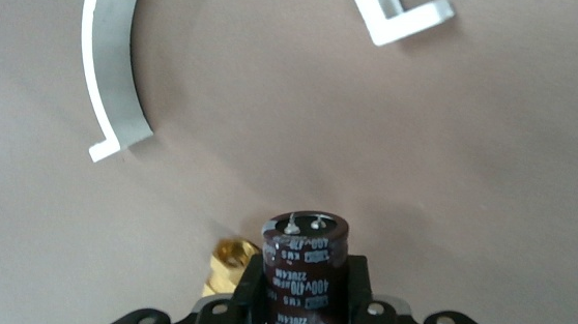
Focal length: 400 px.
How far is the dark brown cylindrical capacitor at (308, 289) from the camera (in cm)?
13.8
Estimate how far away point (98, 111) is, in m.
0.207
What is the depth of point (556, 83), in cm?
15.3
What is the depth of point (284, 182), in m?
0.211
